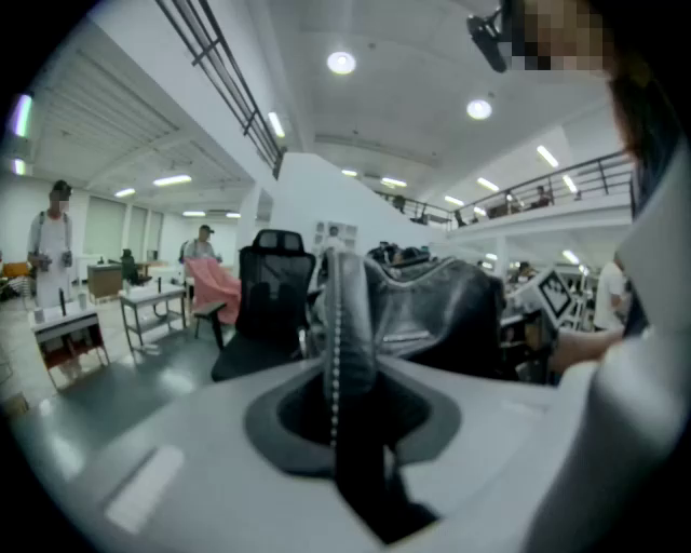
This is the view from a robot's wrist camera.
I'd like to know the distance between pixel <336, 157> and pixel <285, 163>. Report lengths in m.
Approx. 2.425 m.
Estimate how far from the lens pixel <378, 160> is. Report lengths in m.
Approx. 4.940 m.
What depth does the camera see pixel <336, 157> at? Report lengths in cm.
Approx. 488.0 cm.
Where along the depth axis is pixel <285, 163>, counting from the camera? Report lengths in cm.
Approx. 326.1 cm.
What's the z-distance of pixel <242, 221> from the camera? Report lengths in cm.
Approx. 263.5 cm.
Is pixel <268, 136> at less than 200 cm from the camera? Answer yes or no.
No.
